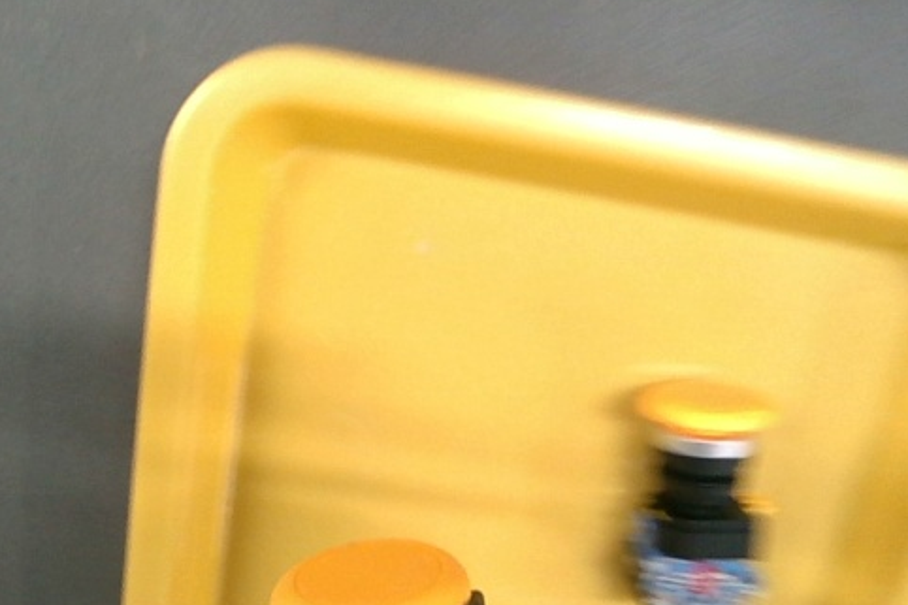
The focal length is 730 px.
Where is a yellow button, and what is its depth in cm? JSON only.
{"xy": [372, 600], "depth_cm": 13.4}
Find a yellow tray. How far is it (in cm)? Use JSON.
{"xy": [426, 277], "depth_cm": 24.5}
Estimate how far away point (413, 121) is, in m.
0.21
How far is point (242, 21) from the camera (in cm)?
23.2
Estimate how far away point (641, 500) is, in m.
0.26
